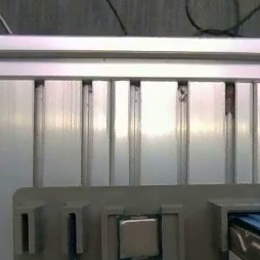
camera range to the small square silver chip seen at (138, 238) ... 31.3 centimetres
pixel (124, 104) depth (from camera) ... 34.3 centimetres
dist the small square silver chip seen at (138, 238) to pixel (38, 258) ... 8.3 centimetres
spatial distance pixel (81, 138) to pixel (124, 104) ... 4.6 centimetres
